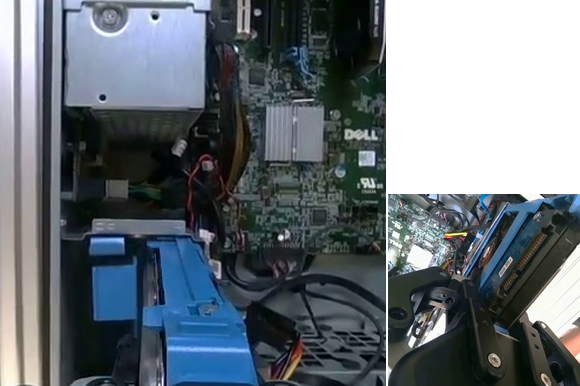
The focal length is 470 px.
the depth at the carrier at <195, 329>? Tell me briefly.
Approximately 11.0 cm.
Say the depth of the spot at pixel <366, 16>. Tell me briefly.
Roughly 30.5 cm.
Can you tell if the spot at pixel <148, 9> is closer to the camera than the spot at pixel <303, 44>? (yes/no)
yes
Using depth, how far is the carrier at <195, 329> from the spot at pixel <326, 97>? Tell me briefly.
Straight line: 29.7 cm.
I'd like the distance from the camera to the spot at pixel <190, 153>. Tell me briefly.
The depth is 34.8 cm.
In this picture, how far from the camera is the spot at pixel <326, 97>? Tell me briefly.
It's 36.9 cm away.
